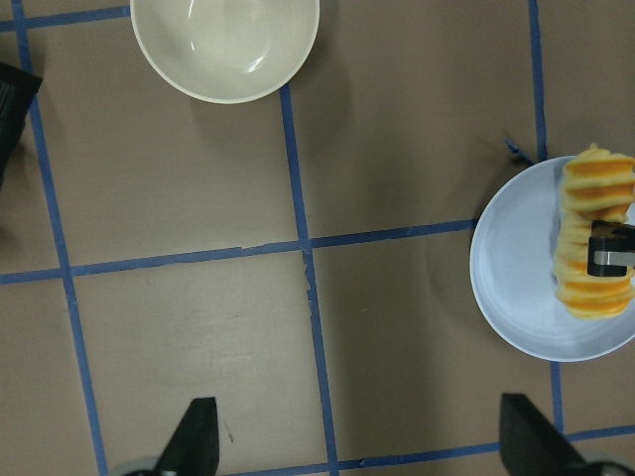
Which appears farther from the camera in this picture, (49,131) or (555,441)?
(49,131)

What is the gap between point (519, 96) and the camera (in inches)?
17.49

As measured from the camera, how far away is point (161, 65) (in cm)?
37.6

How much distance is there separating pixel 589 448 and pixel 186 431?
518mm

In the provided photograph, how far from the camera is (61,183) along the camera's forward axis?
44.7cm

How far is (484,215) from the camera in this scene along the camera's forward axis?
429 millimetres

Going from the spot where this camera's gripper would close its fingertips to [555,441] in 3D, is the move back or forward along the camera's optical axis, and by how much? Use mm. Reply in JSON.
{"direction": "back", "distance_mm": 46}

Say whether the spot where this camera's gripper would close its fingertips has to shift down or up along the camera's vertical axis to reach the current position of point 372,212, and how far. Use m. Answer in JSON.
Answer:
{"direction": "up", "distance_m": 0.084}

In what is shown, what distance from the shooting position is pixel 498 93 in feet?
1.455

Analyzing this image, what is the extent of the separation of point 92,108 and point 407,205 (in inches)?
12.48

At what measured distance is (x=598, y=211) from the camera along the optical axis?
393mm

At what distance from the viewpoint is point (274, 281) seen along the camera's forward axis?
1.514 ft

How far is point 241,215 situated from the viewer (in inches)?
17.84

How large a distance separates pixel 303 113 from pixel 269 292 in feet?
0.586

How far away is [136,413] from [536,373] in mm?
417

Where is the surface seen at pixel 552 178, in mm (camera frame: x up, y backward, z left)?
(59, -438, -221)

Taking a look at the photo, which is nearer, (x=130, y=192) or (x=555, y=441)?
(x=555, y=441)

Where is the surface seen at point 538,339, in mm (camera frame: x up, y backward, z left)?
(-100, -462, -219)

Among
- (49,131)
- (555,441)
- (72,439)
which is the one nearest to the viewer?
(555,441)

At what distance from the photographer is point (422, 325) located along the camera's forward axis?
47.0cm

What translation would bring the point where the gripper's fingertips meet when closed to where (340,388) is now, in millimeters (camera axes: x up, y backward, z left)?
(-96, -315, -9)

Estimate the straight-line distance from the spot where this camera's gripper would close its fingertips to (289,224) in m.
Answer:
0.307

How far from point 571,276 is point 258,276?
29.2 cm

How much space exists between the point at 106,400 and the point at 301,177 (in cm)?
30.4

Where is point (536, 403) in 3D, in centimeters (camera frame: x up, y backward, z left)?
(-17.1, -48.2, -22.7)

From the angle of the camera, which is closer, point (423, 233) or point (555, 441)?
point (555, 441)

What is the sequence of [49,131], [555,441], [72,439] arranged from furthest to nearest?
1. [72,439]
2. [49,131]
3. [555,441]
